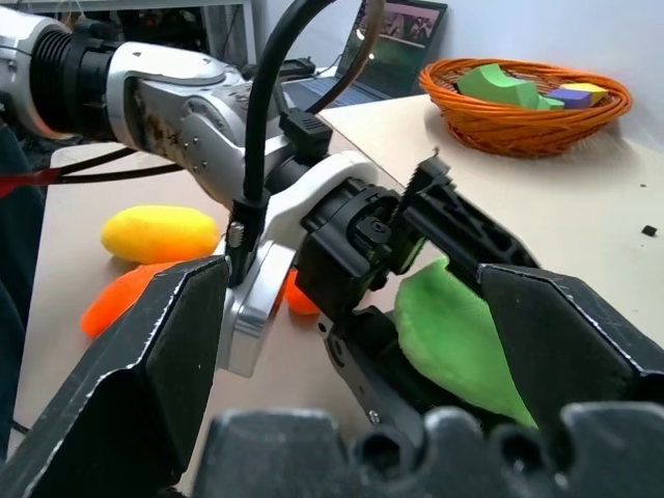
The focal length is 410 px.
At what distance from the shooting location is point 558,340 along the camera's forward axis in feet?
0.241

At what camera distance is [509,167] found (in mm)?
527

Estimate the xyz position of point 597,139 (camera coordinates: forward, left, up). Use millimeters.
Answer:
(600, -396, 156)

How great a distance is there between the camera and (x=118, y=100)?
0.209 metres

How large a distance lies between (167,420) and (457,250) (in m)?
0.110

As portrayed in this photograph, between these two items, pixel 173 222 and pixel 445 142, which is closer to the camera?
pixel 173 222

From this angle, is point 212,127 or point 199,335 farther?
point 212,127

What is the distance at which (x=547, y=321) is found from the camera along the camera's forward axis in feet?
0.252

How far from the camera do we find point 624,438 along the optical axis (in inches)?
1.86

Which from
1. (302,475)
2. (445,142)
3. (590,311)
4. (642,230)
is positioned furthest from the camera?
(445,142)

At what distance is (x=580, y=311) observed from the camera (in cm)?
6.8

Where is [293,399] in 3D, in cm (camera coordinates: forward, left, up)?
(25.3, 2.1, -9.5)

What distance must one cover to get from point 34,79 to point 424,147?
46.3cm

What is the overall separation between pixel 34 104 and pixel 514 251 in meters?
0.247

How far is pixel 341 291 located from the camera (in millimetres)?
171

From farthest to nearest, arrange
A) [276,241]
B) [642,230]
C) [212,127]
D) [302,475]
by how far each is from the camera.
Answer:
[642,230] → [212,127] → [276,241] → [302,475]

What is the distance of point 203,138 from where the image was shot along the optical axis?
19.3 cm

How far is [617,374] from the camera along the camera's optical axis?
2.39 inches

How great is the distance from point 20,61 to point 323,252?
0.187 meters

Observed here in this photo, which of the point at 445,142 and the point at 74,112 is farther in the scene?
the point at 445,142

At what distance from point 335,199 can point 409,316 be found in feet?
0.185

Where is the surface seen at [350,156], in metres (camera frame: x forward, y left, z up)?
(0.177, -0.010, 0.039)

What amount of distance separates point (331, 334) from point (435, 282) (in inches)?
2.43
